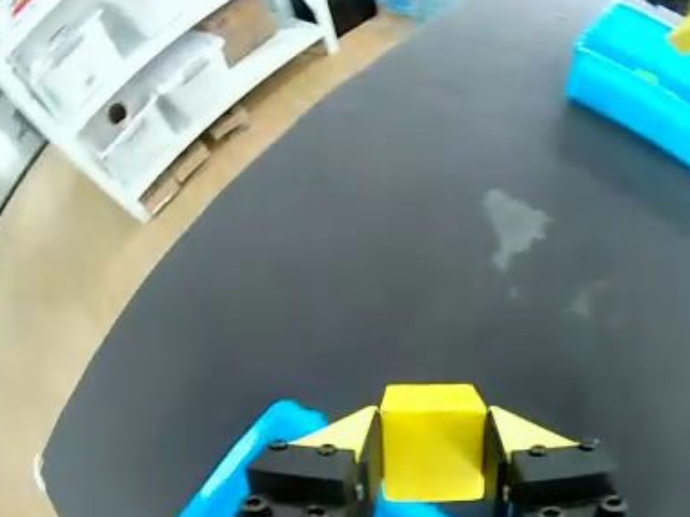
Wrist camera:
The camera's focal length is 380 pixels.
Prompt: Q: distance between the spot at column 131, row 219 and the spot at column 625, row 466, in centimeters? Roughly is fine. Don't use digits.
Response: one hundred seventy-two centimetres

Prompt: Give the depth of the spot at column 625, row 466 relative to the camera. Report lengths in centimeters. Roughly is fine. Don't use digits.
Response: nineteen centimetres

Prompt: I need to know which is nearer the camera, the spot at column 131, row 219 or the spot at column 667, row 261.
Response: the spot at column 667, row 261

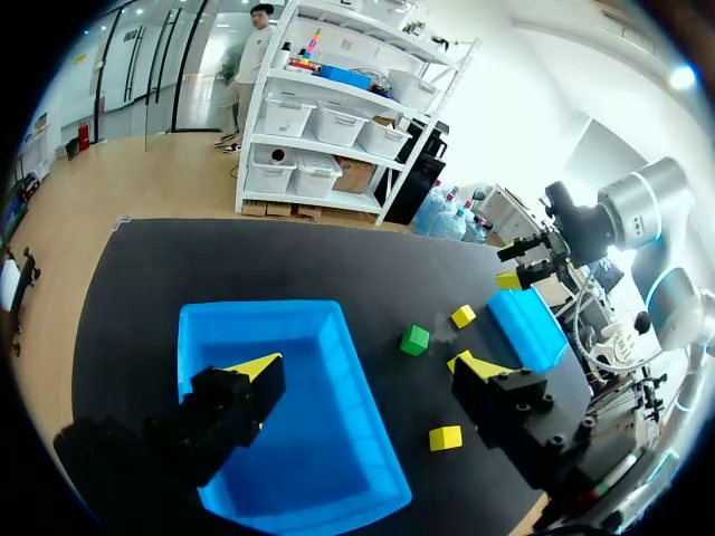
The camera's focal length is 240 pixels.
Prompt: Q: distance between the spot at column 228, row 313 and the spot at column 515, row 130, in centimeters? Roughly is fine. Don't use digits.
Response: three hundred twenty-one centimetres

Prompt: Give the depth of the spot at column 322, row 79 relative to the camera. Report lengths in centimeters. Roughly is fine. Don't use digits.
Response: ninety-four centimetres

Prompt: I need to know which is nearer the camera, the spot at column 228, row 313 or the spot at column 455, row 159.
Response: the spot at column 228, row 313

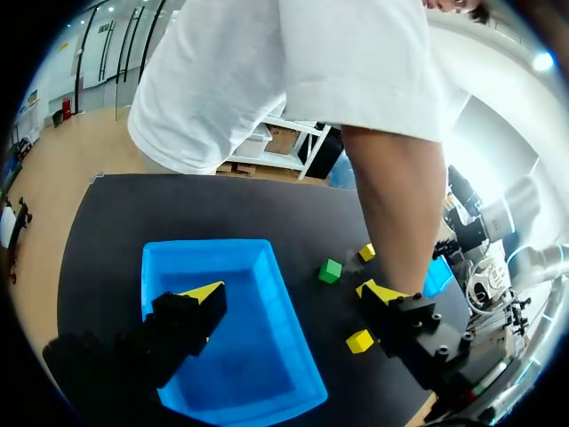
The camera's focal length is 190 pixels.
Prompt: Q: distance between the spot at column 231, row 366 and the spot at column 244, row 172, in centimeters? Roughly is fine. Don't use digits.
Response: one hundred fifty-seven centimetres

Prompt: Give the depth of the spot at column 204, row 245 relative to the camera. Report lengths in centimeters. Roughly is fine. Don't use digits.
Response: twenty-one centimetres

Prompt: I need to know which is nearer the camera, the spot at column 327, row 133 or the spot at column 201, row 230.
Response: the spot at column 201, row 230

